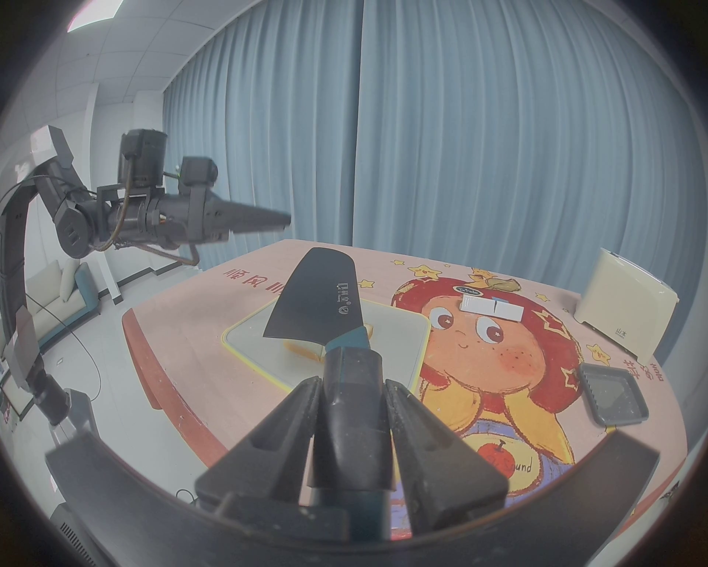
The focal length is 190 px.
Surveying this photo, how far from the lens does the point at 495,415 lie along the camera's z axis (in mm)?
142

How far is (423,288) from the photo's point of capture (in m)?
0.38

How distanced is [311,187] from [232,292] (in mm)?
955

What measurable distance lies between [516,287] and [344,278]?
483 millimetres

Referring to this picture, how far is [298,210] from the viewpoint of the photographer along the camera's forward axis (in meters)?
1.20

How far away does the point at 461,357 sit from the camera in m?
0.22

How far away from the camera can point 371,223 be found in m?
1.03

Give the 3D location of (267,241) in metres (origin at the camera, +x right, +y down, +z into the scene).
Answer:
(-0.681, -0.336, 1.424)

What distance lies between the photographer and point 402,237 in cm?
102.8

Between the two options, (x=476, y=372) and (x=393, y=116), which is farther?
(x=393, y=116)

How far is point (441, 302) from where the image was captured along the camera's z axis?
333 mm

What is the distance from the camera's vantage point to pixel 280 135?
1.03m

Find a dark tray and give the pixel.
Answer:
(613, 395)

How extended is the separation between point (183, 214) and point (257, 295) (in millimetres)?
220

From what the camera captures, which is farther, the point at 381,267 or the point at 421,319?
the point at 381,267

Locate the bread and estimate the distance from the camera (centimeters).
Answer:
(302, 347), 21.7 centimeters

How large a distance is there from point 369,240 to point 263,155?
99.4 centimetres

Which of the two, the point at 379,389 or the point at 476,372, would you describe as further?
the point at 476,372

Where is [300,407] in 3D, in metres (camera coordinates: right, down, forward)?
(-0.020, 0.046, 0.062)

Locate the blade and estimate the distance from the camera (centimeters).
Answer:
(318, 295), 12.9 centimeters
